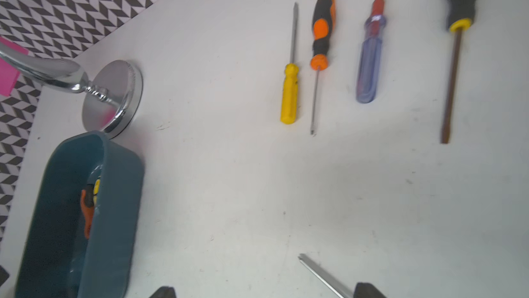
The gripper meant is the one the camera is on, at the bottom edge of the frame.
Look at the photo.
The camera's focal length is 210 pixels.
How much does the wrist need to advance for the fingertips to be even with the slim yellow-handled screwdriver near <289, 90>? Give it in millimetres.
approx. 188 mm
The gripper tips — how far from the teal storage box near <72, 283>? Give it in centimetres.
approx. 39.7 cm
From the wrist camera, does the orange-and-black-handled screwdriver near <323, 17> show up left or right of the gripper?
right
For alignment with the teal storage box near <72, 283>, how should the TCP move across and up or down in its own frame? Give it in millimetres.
left by 290 mm / down by 215 mm
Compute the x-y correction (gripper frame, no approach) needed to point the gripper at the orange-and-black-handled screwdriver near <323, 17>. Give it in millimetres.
right by 72 mm / up by 121 mm
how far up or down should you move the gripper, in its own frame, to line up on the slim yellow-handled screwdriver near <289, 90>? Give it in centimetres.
up by 5.4 cm
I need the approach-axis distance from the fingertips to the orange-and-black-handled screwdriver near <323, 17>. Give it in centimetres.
approx. 21.2 cm
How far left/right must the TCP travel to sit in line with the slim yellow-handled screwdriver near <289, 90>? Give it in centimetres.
right by 3.8 cm
